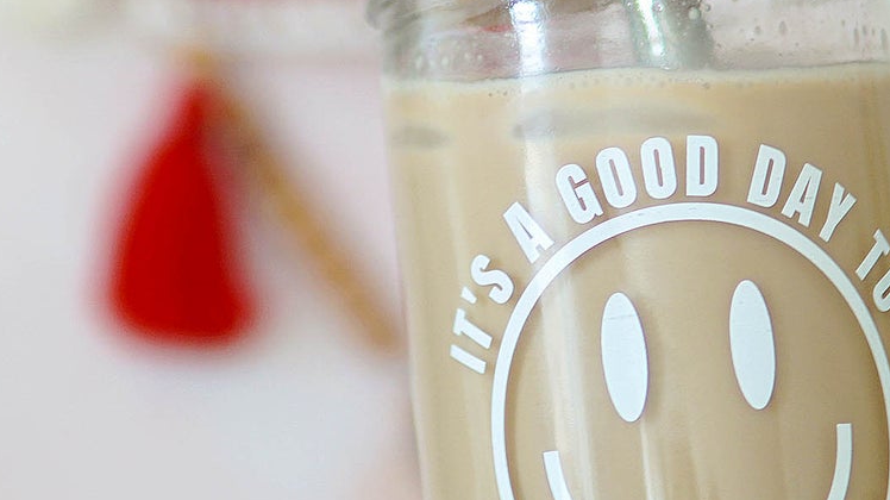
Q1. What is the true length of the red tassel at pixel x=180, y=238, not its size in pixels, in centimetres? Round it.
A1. 7 cm

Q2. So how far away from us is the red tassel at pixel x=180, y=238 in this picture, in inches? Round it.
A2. 27 in

